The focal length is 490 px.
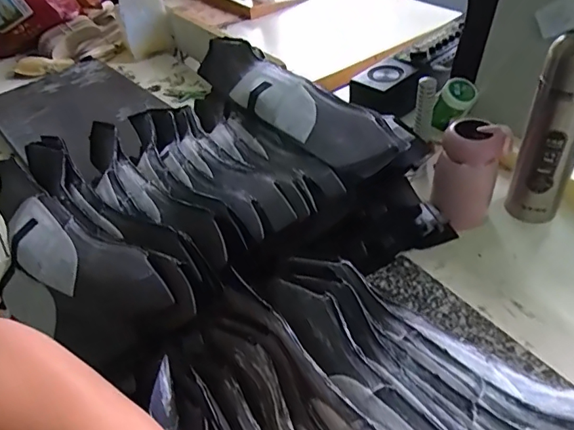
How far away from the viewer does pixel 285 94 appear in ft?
1.872

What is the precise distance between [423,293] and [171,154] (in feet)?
1.072

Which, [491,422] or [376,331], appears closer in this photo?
[491,422]

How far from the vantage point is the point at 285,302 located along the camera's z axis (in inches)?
16.82

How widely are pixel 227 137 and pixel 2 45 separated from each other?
1107 mm

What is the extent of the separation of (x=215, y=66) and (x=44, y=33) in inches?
34.63

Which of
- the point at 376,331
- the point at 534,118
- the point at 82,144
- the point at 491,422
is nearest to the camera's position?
the point at 491,422

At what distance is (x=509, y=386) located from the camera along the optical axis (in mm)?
391

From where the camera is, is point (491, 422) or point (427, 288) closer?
point (491, 422)

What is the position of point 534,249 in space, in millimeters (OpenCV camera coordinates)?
(322, 45, 659)

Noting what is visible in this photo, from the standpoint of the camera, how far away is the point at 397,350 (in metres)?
0.398

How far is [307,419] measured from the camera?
1.131 feet

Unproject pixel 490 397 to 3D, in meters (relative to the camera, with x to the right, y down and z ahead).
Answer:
(0.145, 0.131, 0.362)

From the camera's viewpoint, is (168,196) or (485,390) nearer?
(485,390)

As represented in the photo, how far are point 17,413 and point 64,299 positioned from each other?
0.797 feet

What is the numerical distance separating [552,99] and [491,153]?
8.7 centimetres

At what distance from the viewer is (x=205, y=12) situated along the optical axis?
4.309 ft

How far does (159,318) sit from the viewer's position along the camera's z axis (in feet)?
1.544

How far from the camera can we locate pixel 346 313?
41.5cm

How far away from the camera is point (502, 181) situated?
0.718 m

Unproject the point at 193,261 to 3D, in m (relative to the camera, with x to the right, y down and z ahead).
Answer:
(-0.091, 0.046, 0.470)

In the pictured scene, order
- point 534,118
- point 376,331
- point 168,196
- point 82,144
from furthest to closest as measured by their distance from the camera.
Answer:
point 82,144 → point 534,118 → point 168,196 → point 376,331

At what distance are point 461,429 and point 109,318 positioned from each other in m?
0.326
